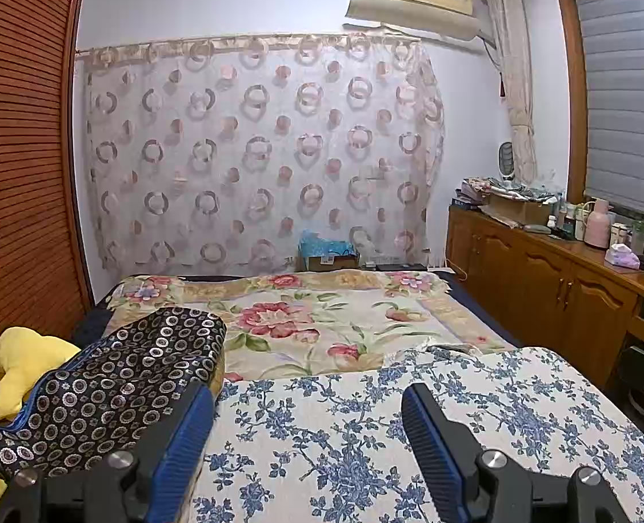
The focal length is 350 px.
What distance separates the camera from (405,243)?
2317mm

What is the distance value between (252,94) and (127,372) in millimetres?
1973

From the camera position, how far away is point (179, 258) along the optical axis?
6.872ft

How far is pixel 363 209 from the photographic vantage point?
7.303ft

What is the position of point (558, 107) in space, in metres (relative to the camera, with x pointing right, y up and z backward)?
(1.438, 0.977, -1.634)

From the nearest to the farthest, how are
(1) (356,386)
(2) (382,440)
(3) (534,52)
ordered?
(2) (382,440) < (1) (356,386) < (3) (534,52)

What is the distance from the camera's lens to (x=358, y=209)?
2.223m

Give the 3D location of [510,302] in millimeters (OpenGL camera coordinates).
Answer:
(1041, -204, -1733)

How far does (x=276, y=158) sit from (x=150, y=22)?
1.272 m

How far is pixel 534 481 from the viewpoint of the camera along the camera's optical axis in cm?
6.1

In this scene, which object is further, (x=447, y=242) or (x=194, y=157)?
(x=447, y=242)

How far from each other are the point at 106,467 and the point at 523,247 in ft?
6.247

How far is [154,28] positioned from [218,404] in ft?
7.494

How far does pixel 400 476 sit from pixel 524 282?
165.4cm

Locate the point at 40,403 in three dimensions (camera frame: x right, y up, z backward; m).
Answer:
(-0.268, -0.127, -0.232)

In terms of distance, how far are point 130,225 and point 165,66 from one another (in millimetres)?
1031

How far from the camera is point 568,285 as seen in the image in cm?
128.9

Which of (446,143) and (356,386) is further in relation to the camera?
(446,143)

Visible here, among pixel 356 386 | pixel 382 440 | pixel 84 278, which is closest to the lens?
pixel 382 440

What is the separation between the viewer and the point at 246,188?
2.070 meters

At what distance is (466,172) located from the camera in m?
2.300

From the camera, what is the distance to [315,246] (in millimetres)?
2153
